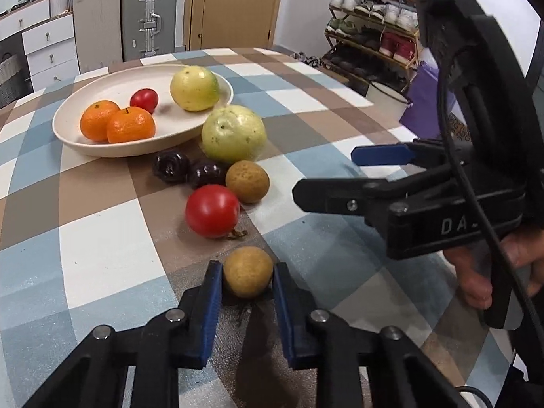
> After mirroring the image top-to-bottom, which would appear higher, the yellow-green fruit near (x=195, y=88) or the small tan longan near (x=248, y=272)?
the small tan longan
> Which direction, left or right, would the small tomato near (x=144, y=100) need to go to end up on the other side of the small tan longan near (x=248, y=272) as seen by the camera?
right
> In the camera image, is it false that the small tan longan near (x=248, y=272) isn't on the small tomato near (x=144, y=100)'s right?
yes
> Rotating the picture 90 degrees counterclockwise, which would sit farther right, the red tomato near (x=213, y=210) or the small tan longan near (x=248, y=272)?
the small tan longan
